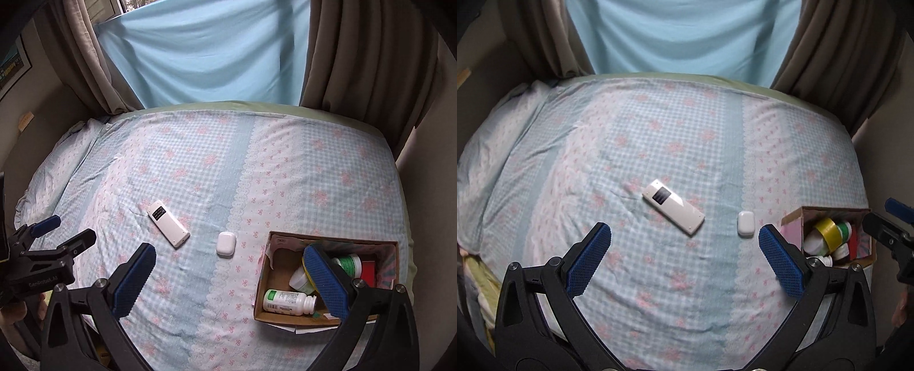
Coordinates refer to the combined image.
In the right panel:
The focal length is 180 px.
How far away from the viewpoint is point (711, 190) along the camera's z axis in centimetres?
46.5

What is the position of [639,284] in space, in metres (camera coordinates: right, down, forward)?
(-0.107, 0.254, 0.342)

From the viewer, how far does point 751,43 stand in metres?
0.683

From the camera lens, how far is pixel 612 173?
48.0 centimetres

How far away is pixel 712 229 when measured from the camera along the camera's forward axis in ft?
1.365

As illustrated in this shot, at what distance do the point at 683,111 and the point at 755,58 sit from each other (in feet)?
1.952

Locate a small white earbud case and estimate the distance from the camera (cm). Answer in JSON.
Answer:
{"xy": [745, 223], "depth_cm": 40.7}

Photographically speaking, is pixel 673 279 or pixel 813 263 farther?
pixel 673 279

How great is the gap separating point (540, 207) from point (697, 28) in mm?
1026

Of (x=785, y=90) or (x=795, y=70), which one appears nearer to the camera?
(x=795, y=70)

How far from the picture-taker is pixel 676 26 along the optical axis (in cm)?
65.8

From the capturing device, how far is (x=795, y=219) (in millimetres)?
345

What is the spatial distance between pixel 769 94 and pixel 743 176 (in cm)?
45.8

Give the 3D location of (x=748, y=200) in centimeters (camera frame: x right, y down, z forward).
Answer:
(17.1, 6.7, 44.9)

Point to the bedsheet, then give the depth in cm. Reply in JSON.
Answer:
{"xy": [656, 148], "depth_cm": 51.8}

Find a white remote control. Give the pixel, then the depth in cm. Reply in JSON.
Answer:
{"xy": [673, 210], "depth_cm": 42.0}

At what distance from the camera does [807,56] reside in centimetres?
48.5

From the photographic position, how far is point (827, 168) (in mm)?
483

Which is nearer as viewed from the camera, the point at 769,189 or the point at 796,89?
the point at 769,189

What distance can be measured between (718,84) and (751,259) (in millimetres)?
659
